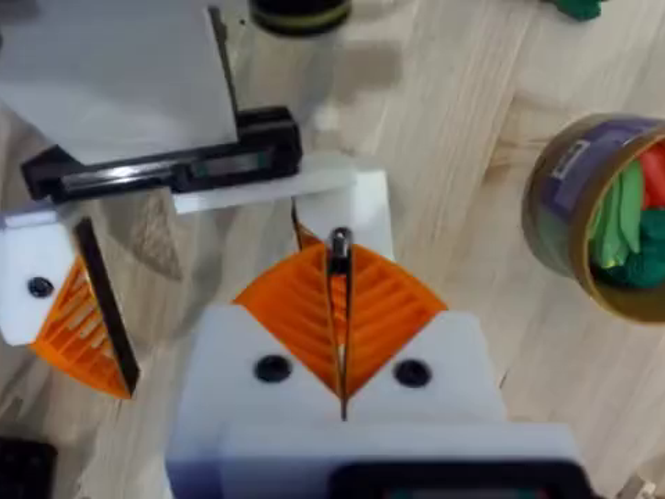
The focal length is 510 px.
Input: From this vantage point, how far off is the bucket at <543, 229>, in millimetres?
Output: around 384mm
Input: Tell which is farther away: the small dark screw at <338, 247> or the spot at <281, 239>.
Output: the spot at <281, 239>
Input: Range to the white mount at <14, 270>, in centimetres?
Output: around 20.5cm
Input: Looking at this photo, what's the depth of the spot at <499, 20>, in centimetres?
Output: around 36.4cm
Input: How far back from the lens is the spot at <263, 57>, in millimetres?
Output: around 354mm
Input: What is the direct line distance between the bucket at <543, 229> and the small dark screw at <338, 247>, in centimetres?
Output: around 23.3cm
